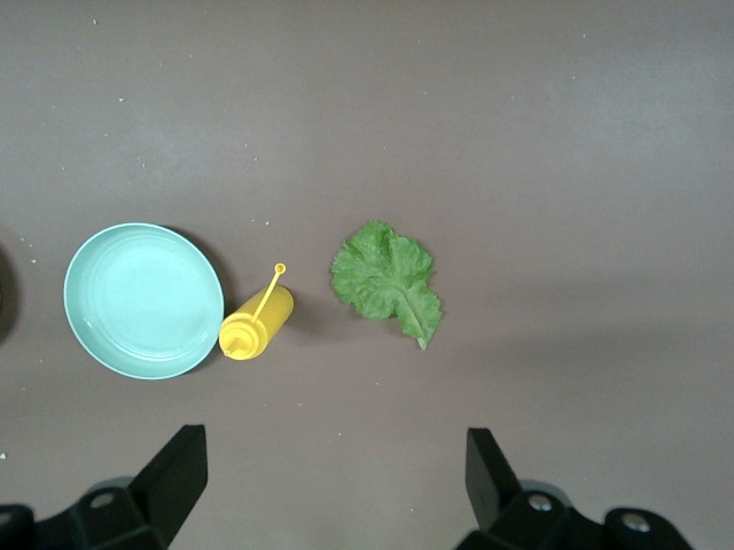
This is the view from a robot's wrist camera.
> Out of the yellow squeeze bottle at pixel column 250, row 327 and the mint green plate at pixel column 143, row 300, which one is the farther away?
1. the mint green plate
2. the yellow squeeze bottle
1
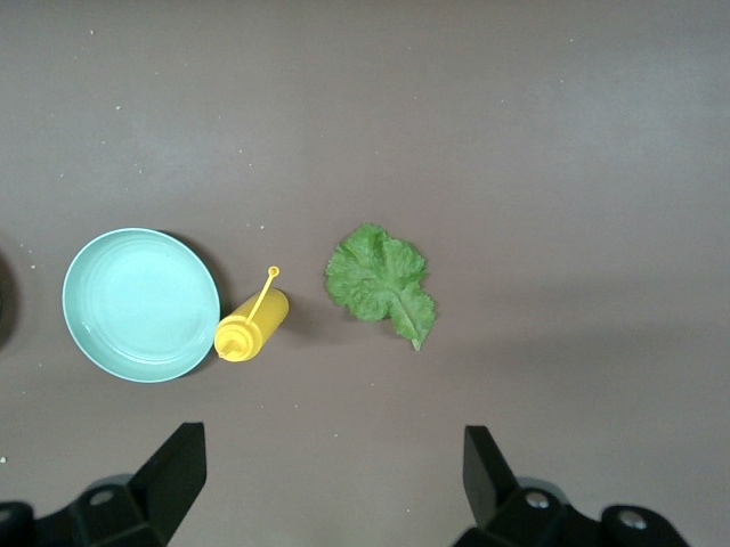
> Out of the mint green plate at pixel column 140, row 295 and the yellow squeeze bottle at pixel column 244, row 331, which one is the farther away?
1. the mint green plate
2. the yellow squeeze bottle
1
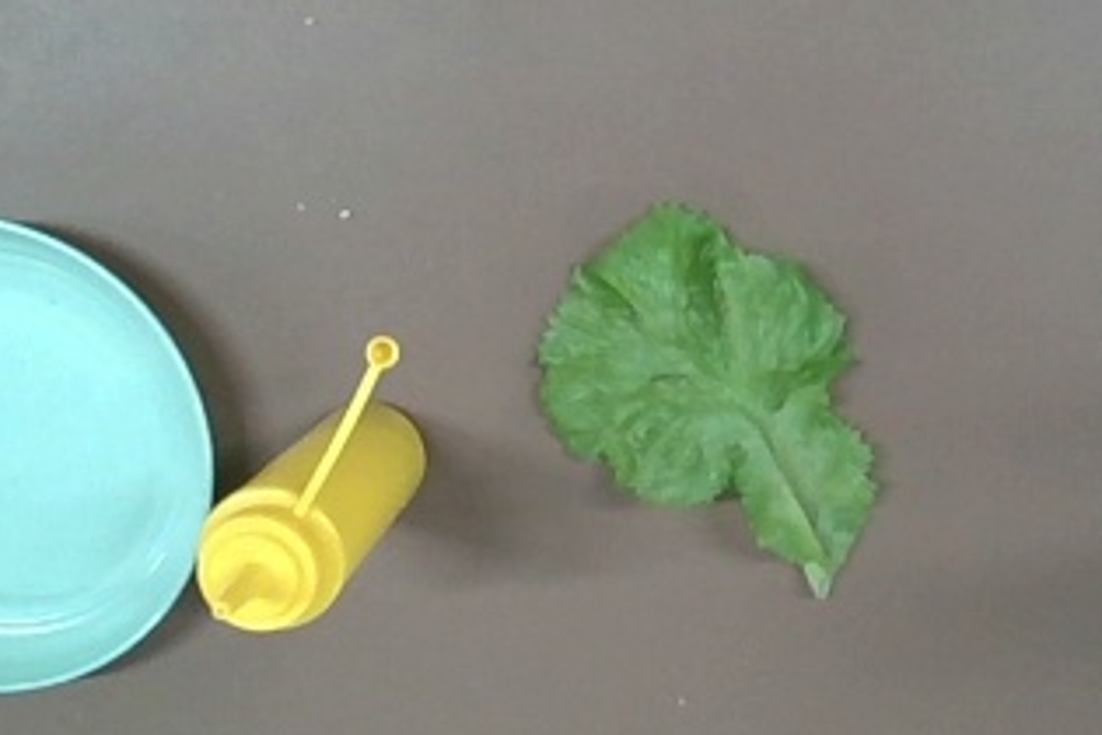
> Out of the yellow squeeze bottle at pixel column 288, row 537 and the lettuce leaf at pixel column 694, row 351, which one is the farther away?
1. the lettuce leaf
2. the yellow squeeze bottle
1
